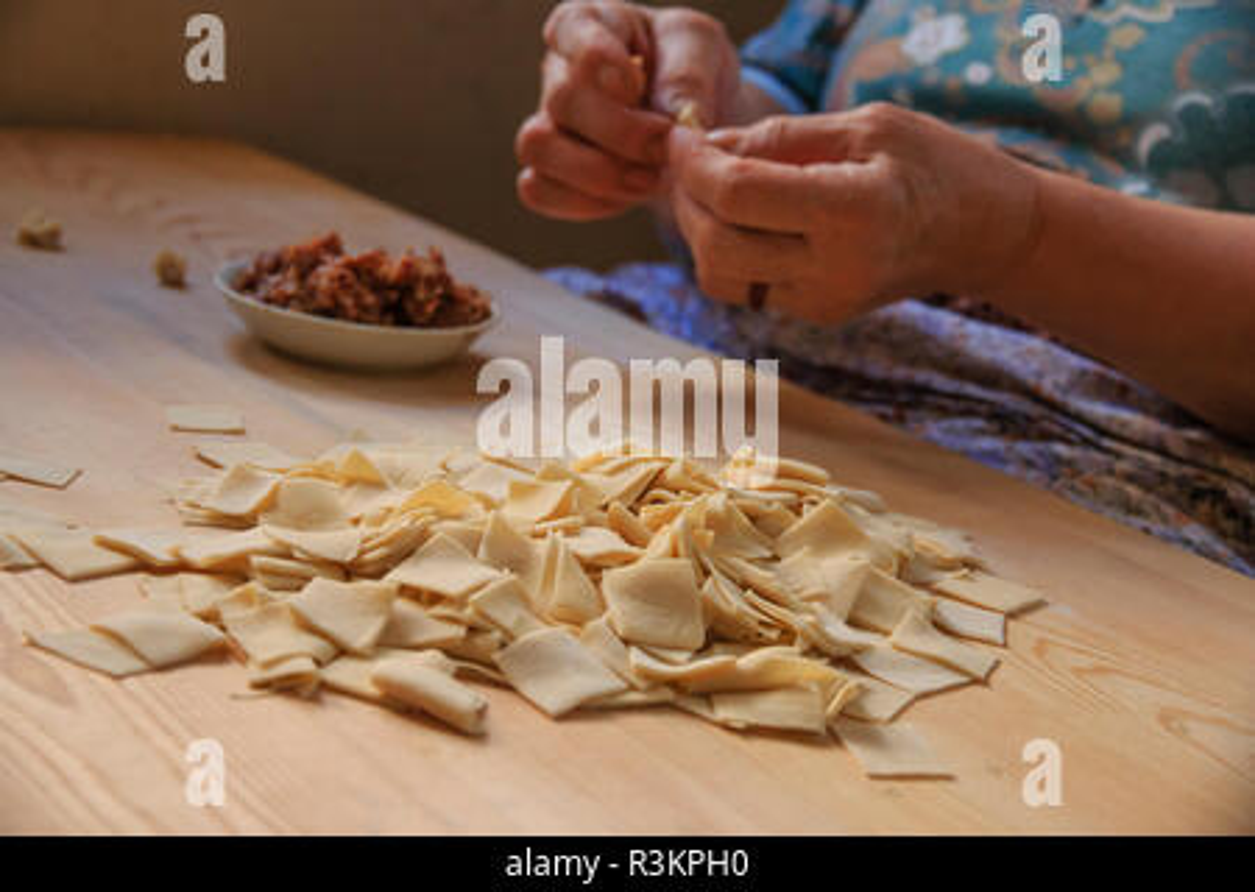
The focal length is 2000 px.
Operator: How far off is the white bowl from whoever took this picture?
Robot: about 0.952m
